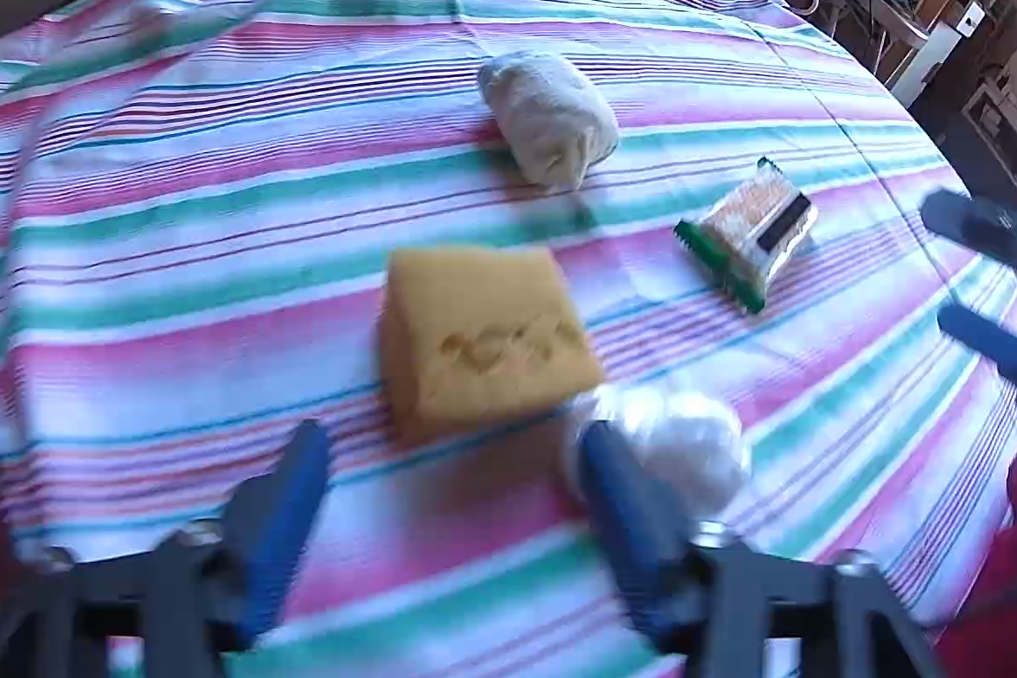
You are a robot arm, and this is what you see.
- If an object at the centre and the green packet @ [750, 233] were listed from right to left, would the green packet @ [750, 233] be listed before or after the centre object?
- before
- Suppose the green packet @ [750, 233] gets towed away from the yellow sponge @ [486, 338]. Which side of the green packet @ [750, 233] is at the back, right or left?
- left
